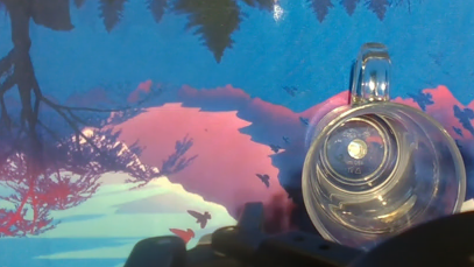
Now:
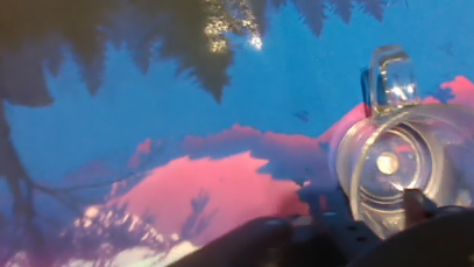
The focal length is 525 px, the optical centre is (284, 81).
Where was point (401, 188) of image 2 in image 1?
[364, 173]
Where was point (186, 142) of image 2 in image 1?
[182, 90]
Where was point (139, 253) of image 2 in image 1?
[122, 177]
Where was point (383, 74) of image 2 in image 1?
[363, 68]
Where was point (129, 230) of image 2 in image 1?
[118, 155]
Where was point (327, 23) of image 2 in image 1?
[332, 11]
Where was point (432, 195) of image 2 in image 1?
[391, 185]
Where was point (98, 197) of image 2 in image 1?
[96, 121]
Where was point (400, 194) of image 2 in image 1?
[362, 178]
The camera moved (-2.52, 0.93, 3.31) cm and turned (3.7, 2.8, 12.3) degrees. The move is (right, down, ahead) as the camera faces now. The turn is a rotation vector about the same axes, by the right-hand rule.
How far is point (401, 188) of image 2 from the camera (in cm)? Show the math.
Match in image 1: (364, 173)
Lens distortion: small
Without the rotation = (364, 173) rotated by (-3.7, -2.8, -12.3) degrees = (360, 191)
Disparity in x = 360 - 401 = -41 px
Pixels from centre = 360 - 284 = 76 px
Depth = (focal length * move right - pixels from centre * move ahead) / disparity = (525 * (-2.52) - 76 * 3.31) / (-41) = (-1323 - 251.56) / (-41) = -1574.56 / (-41) = 38.4 cm
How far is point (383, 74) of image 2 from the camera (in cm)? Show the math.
Match in image 1: (363, 68)
Lens distortion: small
Without the rotation = (363, 68) rotated by (-3.7, -2.8, -12.3) degrees = (336, 88)
Disparity in x = 336 - 383 = -47 px
Pixels from centre = 336 - 284 = 52 px
Depth = (focal length * move right - pixels from centre * move ahead) / disparity = (525 * (-2.52) - 52 * 3.31) / (-47) = (-1323 - 172.12) / (-47) = -1495.12 / (-47) = 31.8 cm
